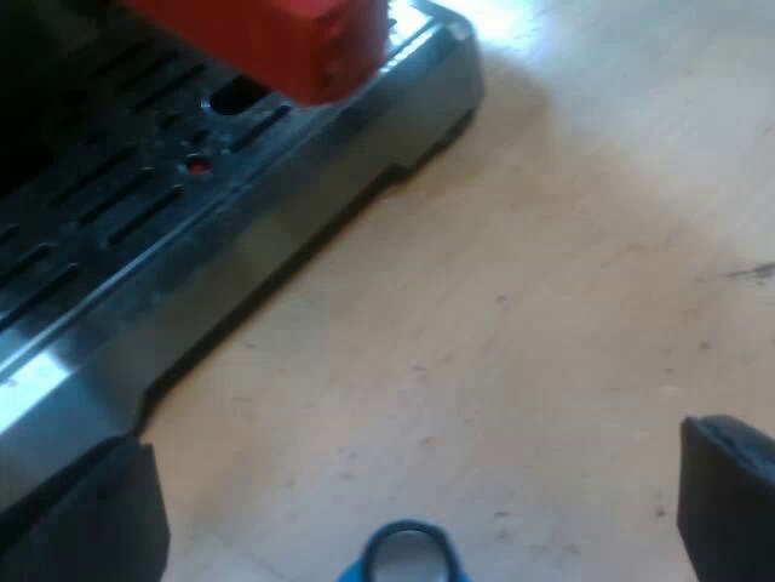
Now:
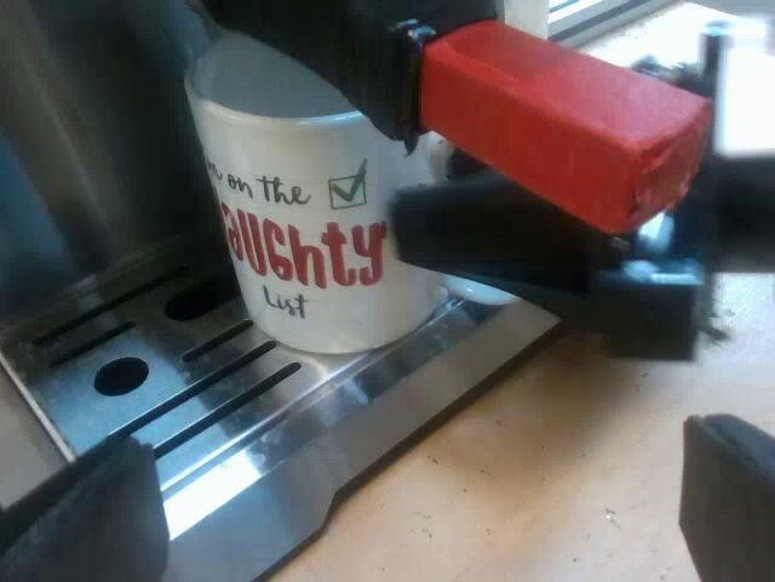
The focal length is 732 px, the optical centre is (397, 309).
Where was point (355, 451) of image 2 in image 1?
[159, 348]
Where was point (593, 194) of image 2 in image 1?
[284, 67]
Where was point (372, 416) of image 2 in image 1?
[171, 310]
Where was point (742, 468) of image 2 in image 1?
on the gripper
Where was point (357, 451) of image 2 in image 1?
[162, 347]
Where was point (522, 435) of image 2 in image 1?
[335, 306]
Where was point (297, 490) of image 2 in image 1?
[99, 396]
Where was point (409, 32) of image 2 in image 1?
out of view
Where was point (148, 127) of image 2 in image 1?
out of view
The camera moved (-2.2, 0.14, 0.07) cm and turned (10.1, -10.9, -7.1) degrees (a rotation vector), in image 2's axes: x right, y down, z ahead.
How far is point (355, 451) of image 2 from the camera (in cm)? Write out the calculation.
In image 1: (159, 348)
Lens distortion: small
Without the rotation = (159, 348) rotated by (-10.1, 10.9, 7.1) degrees = (291, 455)
Parallax in x = 291 - 355 = -64 px
Pixels from centre = 291 - 397 = -106 px
Depth = (focal length × move right - pixels from centre × move ahead) / parallax = (732 × (-2.2) - (-106) × 0.07) / (-64) = (-1610.4 - (-7.42)) / (-64) = -1602.98 / (-64) = 25.0 cm
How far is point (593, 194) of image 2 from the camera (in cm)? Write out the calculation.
In image 1: (284, 67)
Lens distortion: small
Without the rotation = (284, 67) rotated by (-10.1, 10.9, 7.1) degrees = (447, 202)
Parallax in x = 447 - 593 = -146 px
Pixels from centre = 447 - 397 = 50 px
Depth = (focal length × move right - pixels from centre × move ahead) / parallax = (732 × (-2.2) - 50 × 0.07) / (-146) = (-1610.4 - 3.5) / (-146) = -1613.9 / (-146) = 11.1 cm
